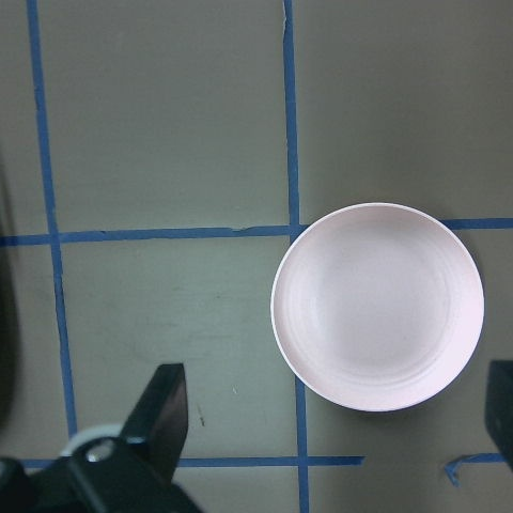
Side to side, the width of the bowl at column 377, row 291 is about 0.20 m.
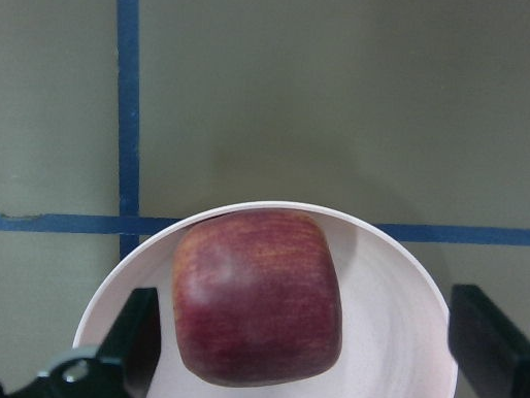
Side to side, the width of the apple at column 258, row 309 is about 0.06 m.
